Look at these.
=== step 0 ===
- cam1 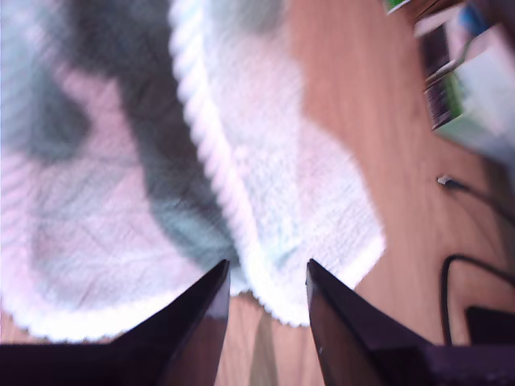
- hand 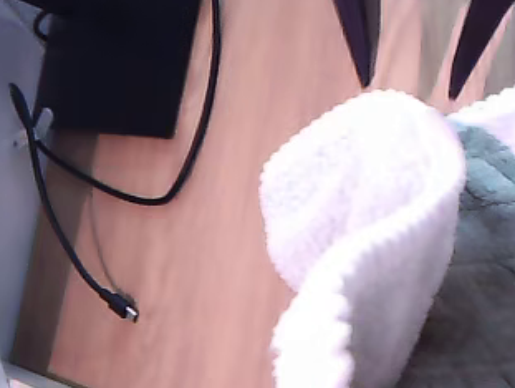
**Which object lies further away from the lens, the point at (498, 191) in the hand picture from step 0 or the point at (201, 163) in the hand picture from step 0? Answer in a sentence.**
For the point at (498, 191) in the hand picture from step 0 versus the point at (201, 163) in the hand picture from step 0, the deeper object is the point at (201, 163) in the hand picture from step 0.

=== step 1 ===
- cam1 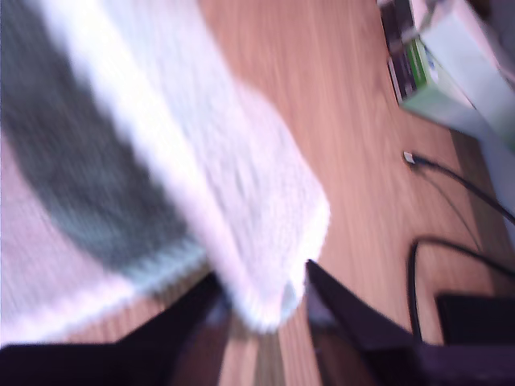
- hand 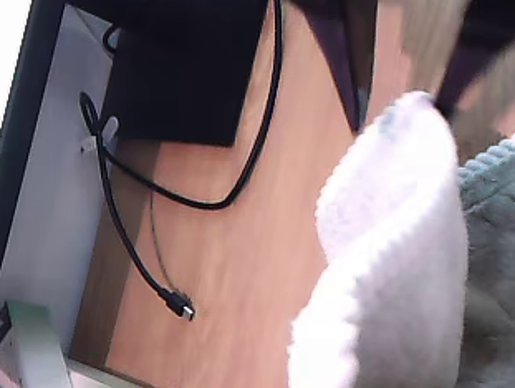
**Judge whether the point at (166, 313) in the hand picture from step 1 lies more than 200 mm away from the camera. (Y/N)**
Y

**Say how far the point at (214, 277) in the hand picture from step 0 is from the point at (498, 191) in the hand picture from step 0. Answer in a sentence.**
The Euclidean distance from the point at (214, 277) in the hand picture from step 0 to the point at (498, 191) in the hand picture from step 0 measures 175 mm.

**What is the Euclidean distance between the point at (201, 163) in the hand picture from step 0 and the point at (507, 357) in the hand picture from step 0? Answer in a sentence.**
The 3D distance between the point at (201, 163) in the hand picture from step 0 and the point at (507, 357) in the hand picture from step 0 comes to 229 mm.

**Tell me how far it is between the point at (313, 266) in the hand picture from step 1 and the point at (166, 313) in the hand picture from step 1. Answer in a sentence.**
Going straight from the point at (313, 266) in the hand picture from step 1 to the point at (166, 313) in the hand picture from step 1 covers 136 mm.

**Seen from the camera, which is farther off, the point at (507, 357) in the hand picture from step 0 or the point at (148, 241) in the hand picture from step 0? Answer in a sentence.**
Comparing how far the point at (507, 357) in the hand picture from step 0 and the point at (148, 241) in the hand picture from step 0 are from the camera, the farther is the point at (148, 241) in the hand picture from step 0.

